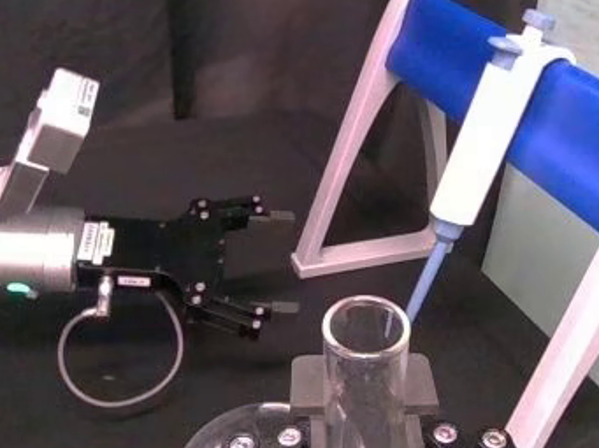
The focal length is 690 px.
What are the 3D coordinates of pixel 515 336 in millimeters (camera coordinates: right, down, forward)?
(186, 96, 604)

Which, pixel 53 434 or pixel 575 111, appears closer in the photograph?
pixel 575 111

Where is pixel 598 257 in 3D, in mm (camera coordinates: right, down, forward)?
(153, 17, 356)

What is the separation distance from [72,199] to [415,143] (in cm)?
50.1

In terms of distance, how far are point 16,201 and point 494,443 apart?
34.0 cm

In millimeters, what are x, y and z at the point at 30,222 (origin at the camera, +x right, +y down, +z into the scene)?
(-172, -2, 446)

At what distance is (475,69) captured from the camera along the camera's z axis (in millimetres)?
457

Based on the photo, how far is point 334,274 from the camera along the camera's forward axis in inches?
25.77

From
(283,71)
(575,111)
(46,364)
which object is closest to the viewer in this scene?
(575,111)

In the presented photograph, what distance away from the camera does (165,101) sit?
2.884ft

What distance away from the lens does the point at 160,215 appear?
2.366 feet

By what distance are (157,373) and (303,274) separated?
0.17 m

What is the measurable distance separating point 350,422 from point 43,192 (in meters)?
0.66

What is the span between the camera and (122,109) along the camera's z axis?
0.86m

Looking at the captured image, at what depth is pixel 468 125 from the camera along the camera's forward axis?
0.42 m

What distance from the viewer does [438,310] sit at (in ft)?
2.06

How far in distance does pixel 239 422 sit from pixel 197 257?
0.489ft

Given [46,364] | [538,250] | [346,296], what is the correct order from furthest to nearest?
[538,250] → [346,296] → [46,364]

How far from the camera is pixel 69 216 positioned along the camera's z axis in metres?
0.46

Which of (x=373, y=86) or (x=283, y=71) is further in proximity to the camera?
(x=283, y=71)

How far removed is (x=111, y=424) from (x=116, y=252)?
12.3 centimetres

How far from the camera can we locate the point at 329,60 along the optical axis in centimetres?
92.4

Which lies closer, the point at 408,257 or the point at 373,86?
the point at 373,86
